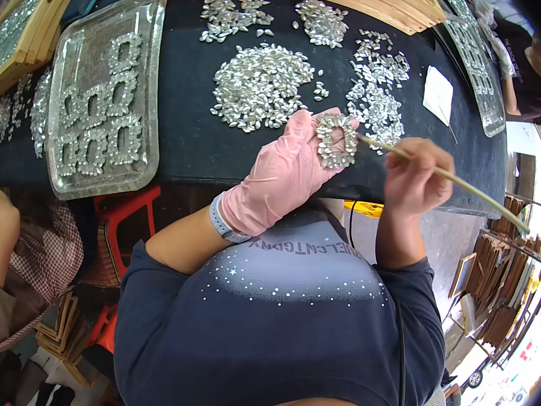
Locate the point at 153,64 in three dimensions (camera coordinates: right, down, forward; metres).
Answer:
(-0.131, -0.164, 0.185)

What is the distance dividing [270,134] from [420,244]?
10.92 inches

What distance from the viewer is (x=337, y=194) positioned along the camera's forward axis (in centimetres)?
27.2

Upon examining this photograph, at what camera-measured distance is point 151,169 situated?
21.3 centimetres

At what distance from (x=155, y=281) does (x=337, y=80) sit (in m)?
0.348

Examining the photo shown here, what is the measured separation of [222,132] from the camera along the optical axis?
23.6 cm

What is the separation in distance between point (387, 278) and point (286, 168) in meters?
0.226

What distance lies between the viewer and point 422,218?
1167mm

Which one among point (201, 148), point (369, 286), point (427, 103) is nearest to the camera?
point (369, 286)

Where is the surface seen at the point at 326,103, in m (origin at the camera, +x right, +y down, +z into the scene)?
(0.072, -0.124, 0.243)

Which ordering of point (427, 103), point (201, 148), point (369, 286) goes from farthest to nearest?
1. point (427, 103)
2. point (201, 148)
3. point (369, 286)

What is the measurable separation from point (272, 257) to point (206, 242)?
0.084 meters

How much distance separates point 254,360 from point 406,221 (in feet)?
0.731

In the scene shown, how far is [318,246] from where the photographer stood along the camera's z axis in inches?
10.08

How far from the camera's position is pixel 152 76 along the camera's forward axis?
0.618 feet

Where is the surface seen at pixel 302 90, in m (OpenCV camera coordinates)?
(0.041, -0.137, 0.237)

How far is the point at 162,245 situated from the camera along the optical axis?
0.854 ft

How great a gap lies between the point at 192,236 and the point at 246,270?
86mm

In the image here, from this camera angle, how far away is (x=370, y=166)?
0.268 m

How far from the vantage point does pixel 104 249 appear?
1.660 ft

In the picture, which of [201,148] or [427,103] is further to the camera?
[427,103]

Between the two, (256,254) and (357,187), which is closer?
(256,254)
